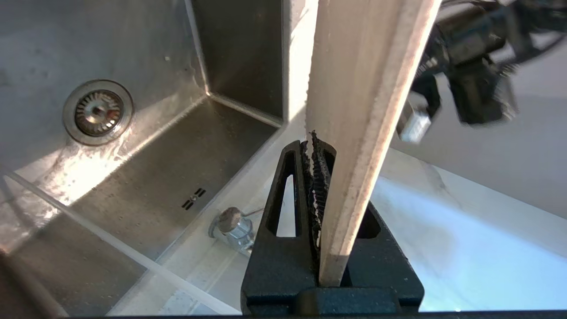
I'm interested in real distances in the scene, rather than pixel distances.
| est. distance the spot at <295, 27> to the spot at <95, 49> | 12.5 inches. |
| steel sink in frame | Yep. |
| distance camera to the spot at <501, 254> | 21.9 inches. |
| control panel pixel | Not in view. |
